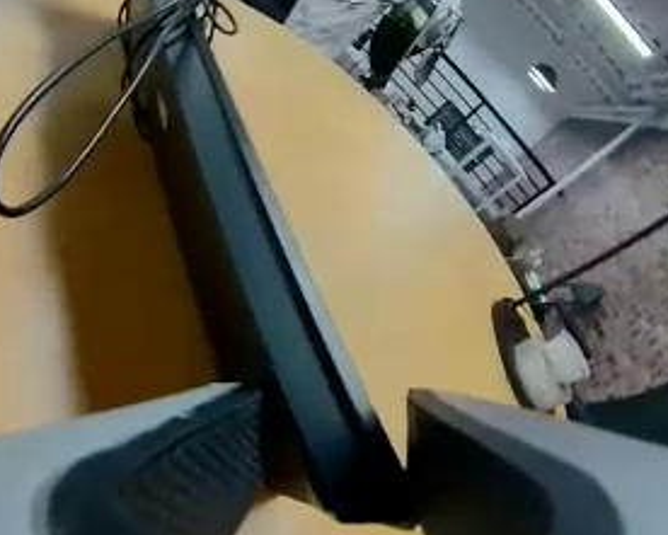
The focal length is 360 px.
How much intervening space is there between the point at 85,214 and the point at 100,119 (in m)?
0.090

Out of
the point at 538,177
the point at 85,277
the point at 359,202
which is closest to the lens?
the point at 85,277

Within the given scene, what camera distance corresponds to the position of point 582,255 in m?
2.877

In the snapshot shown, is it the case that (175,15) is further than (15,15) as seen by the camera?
No

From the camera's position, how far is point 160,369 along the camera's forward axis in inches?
7.36

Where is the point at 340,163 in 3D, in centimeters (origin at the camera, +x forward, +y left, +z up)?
(48.1, -0.8, 14.1)

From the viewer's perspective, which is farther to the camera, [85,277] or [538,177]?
[538,177]

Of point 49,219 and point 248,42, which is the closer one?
point 49,219

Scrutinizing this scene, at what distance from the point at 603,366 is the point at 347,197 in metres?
2.084

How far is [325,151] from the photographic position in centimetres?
47.2

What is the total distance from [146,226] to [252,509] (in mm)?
179

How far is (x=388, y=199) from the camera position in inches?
21.03

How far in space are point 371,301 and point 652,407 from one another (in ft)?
4.014

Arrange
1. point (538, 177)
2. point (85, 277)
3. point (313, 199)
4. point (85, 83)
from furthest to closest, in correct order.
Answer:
point (538, 177)
point (313, 199)
point (85, 83)
point (85, 277)

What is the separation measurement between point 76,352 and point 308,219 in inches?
9.52

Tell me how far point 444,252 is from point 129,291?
1.580 feet

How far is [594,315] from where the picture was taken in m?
2.162

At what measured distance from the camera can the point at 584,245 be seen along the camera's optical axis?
2.962 m

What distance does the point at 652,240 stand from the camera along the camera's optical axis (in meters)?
2.185

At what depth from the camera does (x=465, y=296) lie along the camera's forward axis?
540 mm

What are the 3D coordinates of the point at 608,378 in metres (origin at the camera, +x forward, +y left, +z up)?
(1.675, -1.439, -0.634)

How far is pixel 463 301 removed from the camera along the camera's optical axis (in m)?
0.523

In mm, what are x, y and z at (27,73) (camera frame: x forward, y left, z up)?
(197, 227, 133)
